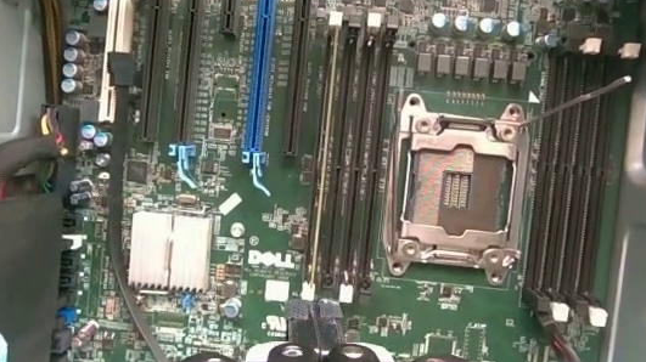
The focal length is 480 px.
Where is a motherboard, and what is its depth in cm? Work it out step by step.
Pixel: (341, 140)
Endpoints: (80, 143), (622, 159)
Apparent span = √((622 − 80)² + (159 − 143)²) = 542 px
Actual span ≈ 30.5 cm
Depth = focal length × actual span / apparent span = 480 × 30.5 / 542 = 27.0 cm
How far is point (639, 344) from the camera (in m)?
0.246
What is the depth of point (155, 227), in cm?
26.9
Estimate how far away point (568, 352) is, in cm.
23.8
